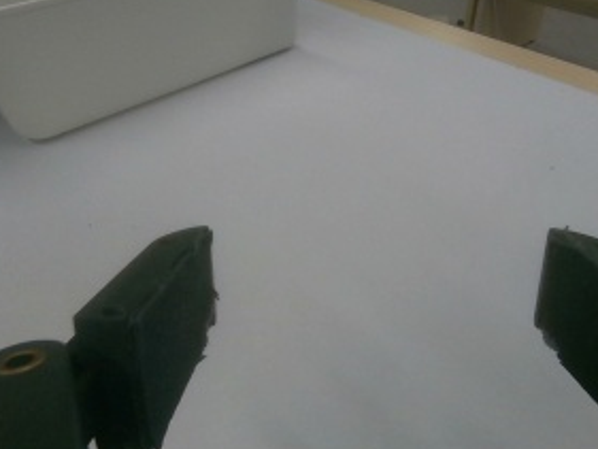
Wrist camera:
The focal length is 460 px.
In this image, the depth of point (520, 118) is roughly 347 mm.
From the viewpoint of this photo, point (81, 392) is 67 mm away.
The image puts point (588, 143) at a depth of 318 mm.
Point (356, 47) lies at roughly 456 mm from the camera.
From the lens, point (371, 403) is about 195 mm away.
